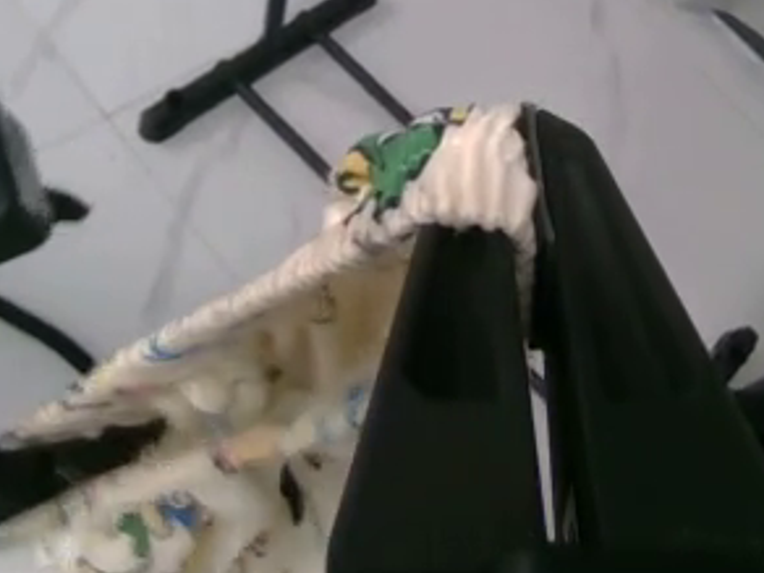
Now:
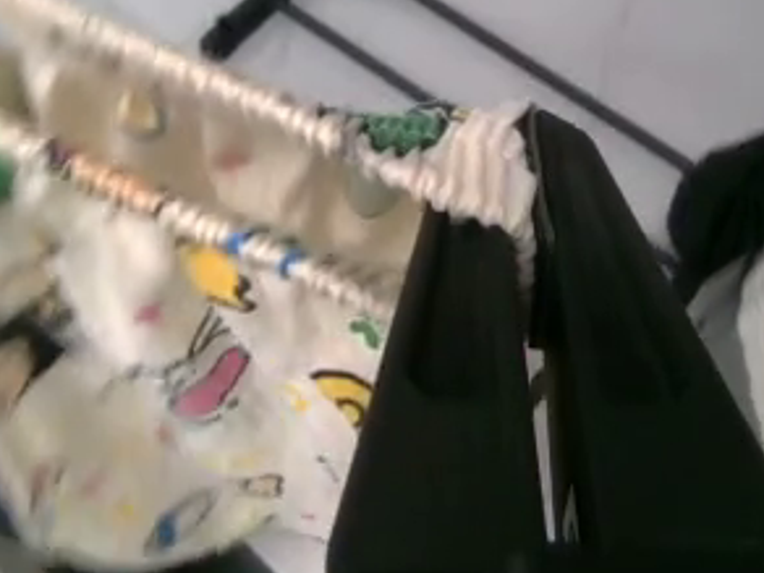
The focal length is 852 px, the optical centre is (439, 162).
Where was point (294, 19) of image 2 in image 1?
[251, 107]
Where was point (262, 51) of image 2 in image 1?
[210, 136]
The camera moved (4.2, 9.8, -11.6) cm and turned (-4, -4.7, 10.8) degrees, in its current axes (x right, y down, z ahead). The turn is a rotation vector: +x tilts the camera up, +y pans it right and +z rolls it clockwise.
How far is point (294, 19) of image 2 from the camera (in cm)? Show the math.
Same point in image 1: (251, 107)
Lens distortion: small
Corrected for the turn = (251, 107) rotated by (4, 4.7, -10.8) degrees = (310, 78)
Disparity in y = 78 - 19 = 59 px
Pixels from centre = 78 - 162 = -84 px
Depth = (focal length · move down - pixels from centre · move ahead) / disparity = (852 · 9.8 - (-84) · (-11.6)) / 59 = (8349.6 - 974.4) / 59 = 7375.2 / 59 = 125.0 cm
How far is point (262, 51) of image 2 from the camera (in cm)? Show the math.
Same point in image 1: (210, 136)
Lens distortion: small
Corrected for the turn = (210, 136) rotated by (4, 4.7, -10.8) degrees = (276, 114)
Disparity in y = 114 - 51 = 63 px
Pixels from centre = 114 - 162 = -48 px
Depth = (focal length · move down - pixels from centre · move ahead) / disparity = (852 · 9.8 - (-48) · (-11.6)) / 63 = (8349.6 - 556.8) / 63 = 7792.8 / 63 = 123.7 cm
